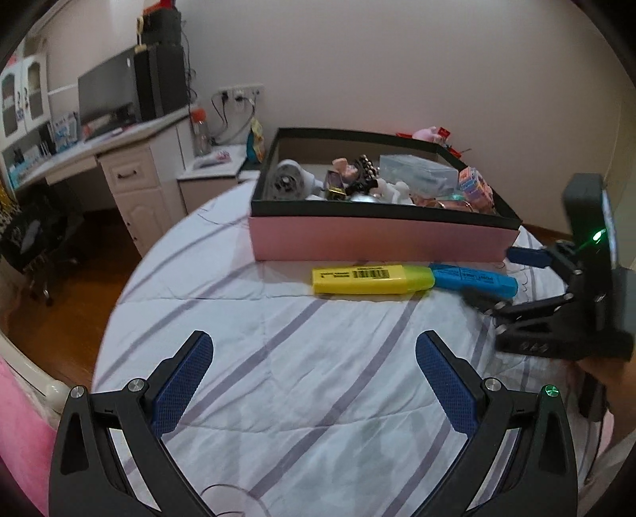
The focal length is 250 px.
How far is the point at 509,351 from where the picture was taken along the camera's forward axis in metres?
0.125

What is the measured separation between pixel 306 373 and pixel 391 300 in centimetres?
8.9

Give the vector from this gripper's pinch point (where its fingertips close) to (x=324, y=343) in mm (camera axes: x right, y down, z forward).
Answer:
(9, 19, 26)

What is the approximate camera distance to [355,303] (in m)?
0.181

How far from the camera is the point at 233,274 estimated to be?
0.196 m

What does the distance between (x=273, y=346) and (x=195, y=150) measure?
126.8cm

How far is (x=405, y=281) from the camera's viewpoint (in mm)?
182

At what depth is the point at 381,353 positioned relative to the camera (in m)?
0.151

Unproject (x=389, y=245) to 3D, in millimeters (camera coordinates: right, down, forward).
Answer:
(67, -14, 204)

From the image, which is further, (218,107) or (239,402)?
(218,107)

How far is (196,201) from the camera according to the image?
1.044 meters

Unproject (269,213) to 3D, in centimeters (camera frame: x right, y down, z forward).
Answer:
(-3.2, -3.6, 18.2)

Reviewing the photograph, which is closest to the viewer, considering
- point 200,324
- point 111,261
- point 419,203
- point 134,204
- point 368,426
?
point 368,426

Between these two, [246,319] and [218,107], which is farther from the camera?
[218,107]

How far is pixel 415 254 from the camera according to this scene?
8.36 inches

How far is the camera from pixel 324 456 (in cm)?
10.3

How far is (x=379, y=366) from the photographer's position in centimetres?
14.4

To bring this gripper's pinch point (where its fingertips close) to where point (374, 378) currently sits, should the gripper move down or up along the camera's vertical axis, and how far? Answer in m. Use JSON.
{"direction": "down", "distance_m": 0.038}

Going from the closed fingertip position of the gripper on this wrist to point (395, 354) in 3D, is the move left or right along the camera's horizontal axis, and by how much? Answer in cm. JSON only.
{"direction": "right", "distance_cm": 5.7}

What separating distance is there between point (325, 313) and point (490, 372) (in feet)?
0.453

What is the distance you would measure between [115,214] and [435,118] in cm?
236.4

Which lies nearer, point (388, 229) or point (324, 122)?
point (388, 229)

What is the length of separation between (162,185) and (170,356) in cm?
95.2

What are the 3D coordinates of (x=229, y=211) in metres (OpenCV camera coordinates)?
(-0.092, -0.056, 0.261)

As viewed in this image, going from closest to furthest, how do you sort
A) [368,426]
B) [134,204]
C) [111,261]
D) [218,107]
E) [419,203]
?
1. [368,426]
2. [419,203]
3. [134,204]
4. [218,107]
5. [111,261]

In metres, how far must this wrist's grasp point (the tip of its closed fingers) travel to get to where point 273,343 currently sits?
0.039

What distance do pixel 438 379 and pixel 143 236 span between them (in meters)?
1.267
